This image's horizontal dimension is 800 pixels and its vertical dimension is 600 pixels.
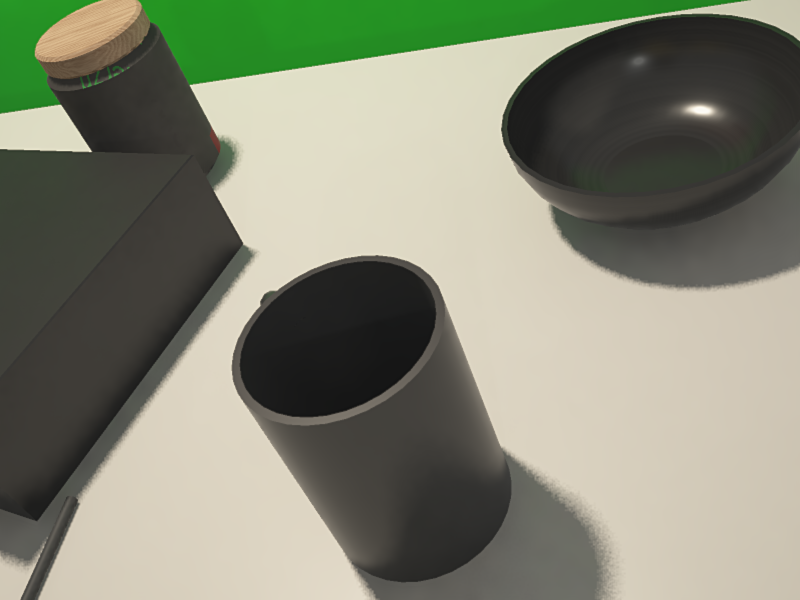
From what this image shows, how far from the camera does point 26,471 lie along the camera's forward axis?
417mm

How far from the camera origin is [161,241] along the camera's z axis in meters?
0.476

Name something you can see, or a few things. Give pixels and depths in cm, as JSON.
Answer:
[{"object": "mug", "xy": [391, 452], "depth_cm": 29.1}]

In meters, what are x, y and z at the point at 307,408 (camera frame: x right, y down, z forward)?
(-0.036, 0.043, 0.356)

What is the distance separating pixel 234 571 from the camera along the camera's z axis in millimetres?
372

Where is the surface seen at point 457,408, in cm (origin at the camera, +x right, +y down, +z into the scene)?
(1.9, 3.6, 30.4)

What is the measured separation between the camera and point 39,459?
0.423 m

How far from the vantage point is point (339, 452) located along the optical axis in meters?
0.288

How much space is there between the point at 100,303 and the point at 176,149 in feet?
0.526

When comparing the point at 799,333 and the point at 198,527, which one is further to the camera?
the point at 198,527

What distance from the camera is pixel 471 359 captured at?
415 mm

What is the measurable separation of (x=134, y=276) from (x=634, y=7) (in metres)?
0.518

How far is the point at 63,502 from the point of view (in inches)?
16.93

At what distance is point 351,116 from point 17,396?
28.9cm

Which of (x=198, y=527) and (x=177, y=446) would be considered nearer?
(x=198, y=527)

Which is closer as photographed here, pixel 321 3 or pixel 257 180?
pixel 257 180

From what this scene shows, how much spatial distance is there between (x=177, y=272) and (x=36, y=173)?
0.118 metres

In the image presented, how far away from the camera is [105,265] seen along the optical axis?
0.445m
